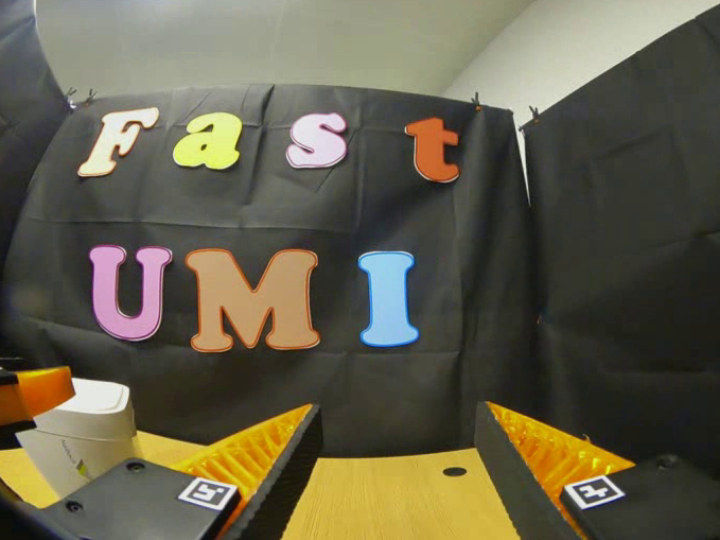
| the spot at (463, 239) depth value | 39 inches |
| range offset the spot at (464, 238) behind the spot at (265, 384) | 7 inches |
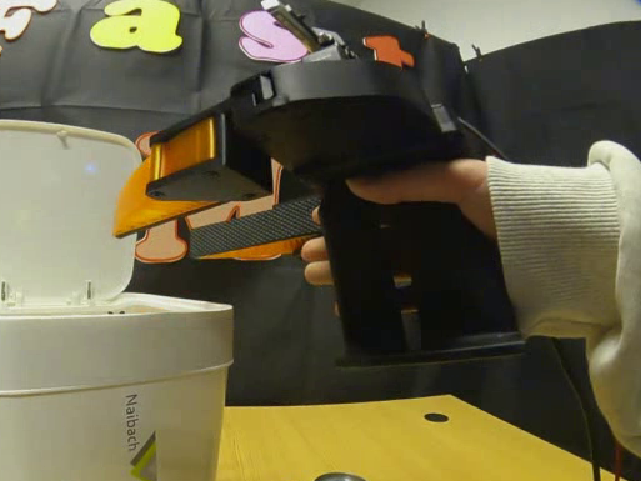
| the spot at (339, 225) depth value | 7 inches |
